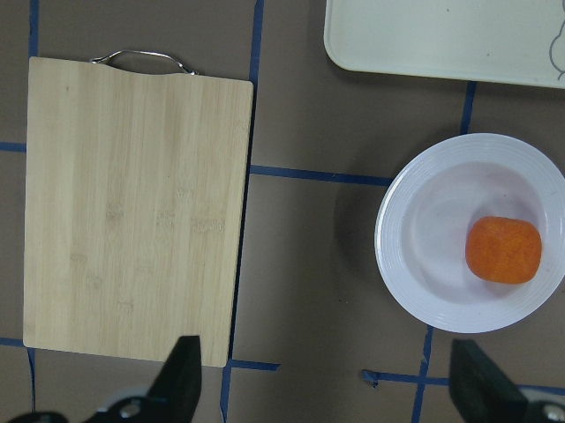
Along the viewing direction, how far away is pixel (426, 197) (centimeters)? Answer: Maybe 45.6 cm.
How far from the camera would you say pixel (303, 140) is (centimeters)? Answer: Pixel (303, 140) sits about 46.1 cm away.
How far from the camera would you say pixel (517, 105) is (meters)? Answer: Approximately 0.457 m.
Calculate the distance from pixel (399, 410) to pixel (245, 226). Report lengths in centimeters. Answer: That's roughly 30.1 cm.
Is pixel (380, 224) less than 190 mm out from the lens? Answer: nope
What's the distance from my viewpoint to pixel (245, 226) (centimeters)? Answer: The camera is 47.5 cm from pixel (245, 226).
